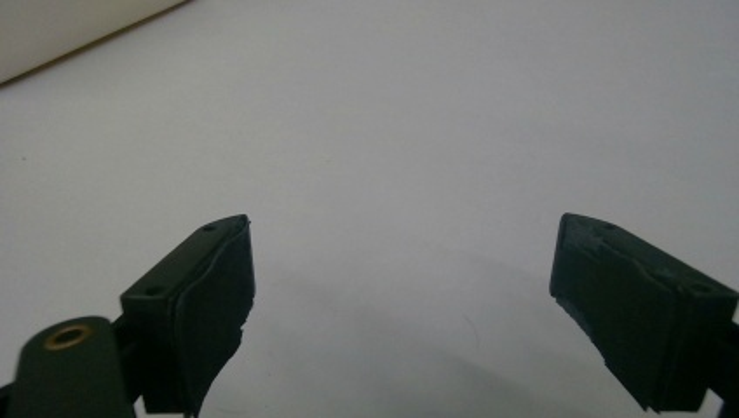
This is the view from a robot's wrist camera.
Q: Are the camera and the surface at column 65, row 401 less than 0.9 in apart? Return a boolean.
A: False
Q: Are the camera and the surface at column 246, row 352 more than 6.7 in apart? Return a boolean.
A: False
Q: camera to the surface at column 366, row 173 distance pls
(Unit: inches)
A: Its depth is about 7.3 in.
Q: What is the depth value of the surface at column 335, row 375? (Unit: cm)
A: 12.1 cm from the camera.
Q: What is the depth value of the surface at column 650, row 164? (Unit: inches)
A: Approximately 7.0 in.
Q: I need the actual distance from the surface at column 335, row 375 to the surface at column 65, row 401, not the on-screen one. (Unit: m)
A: About 0.083 m apart.
